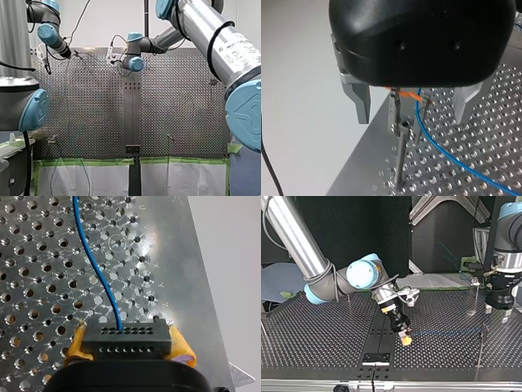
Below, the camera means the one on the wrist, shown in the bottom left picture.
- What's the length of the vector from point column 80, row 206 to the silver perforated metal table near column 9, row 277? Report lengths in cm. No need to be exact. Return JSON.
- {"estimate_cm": 9}
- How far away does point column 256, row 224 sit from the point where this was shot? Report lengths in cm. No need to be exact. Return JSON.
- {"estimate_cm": 27}
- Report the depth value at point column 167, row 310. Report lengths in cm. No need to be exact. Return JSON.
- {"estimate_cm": 24}
